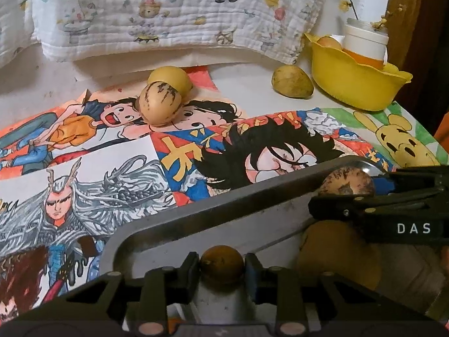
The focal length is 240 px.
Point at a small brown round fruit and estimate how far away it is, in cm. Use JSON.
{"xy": [222, 264], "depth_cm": 14.7}
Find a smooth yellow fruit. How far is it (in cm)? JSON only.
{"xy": [291, 82], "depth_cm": 33.9}
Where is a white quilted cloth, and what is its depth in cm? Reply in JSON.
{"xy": [79, 16], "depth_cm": 17.7}
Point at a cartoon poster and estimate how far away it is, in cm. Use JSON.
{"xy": [102, 119], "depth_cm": 28.9}
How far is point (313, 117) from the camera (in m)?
0.327
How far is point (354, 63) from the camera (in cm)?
28.7
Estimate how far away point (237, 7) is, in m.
0.281
